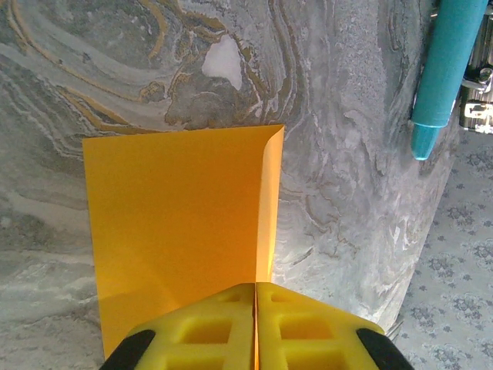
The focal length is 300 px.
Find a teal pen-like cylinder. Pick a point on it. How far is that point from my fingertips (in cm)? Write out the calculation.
Where the fingertips would meet: at (254, 299), depth: about 9.3 cm
Teal pen-like cylinder: at (459, 18), depth: about 24.8 cm
Ahead = object depth - fingertip depth = 24.8 - 9.3 = 15.5 cm
Right of the fingertips: about 17.2 cm
Down from the fingertips: about -17.3 cm
Straight-line distance = sqrt(ahead^2 + right^2 + down^2) = sqrt(15.5^2 + 17.2^2 + (-17.3)^2) = 28.9 cm
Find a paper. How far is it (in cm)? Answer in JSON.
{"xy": [183, 202], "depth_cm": 10.3}
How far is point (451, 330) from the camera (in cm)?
60.7
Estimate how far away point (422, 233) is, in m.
0.534
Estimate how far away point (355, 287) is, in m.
0.335
